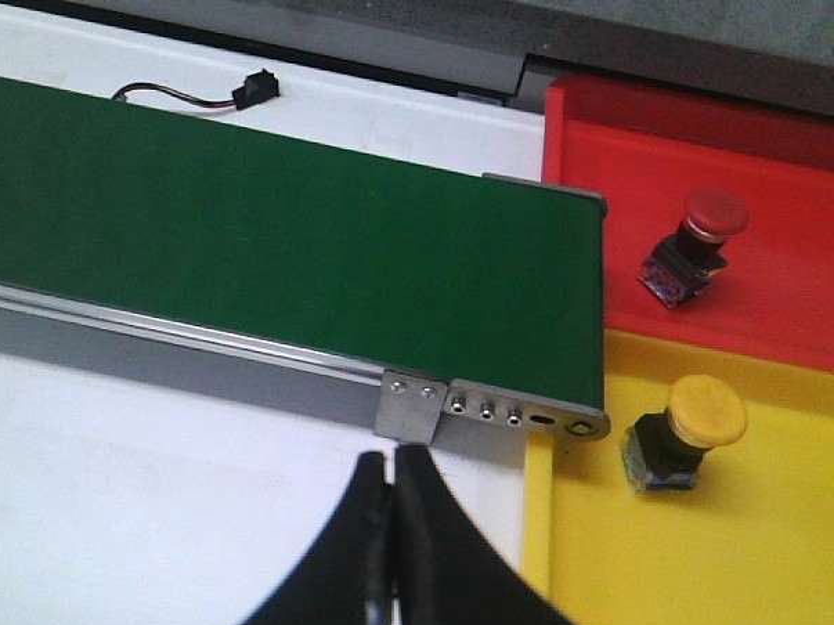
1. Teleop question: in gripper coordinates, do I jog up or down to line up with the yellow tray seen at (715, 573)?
down
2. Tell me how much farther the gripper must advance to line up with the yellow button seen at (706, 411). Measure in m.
0.195
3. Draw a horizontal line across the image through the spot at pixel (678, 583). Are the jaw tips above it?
Yes.
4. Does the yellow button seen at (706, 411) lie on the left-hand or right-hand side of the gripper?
right
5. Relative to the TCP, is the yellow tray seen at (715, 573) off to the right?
Yes.
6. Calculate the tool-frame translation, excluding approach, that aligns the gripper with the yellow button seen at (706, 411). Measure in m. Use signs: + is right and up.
(0.148, -0.088)
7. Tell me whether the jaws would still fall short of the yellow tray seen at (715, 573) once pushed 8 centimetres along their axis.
Yes.
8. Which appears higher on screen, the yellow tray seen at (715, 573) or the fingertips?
The fingertips.
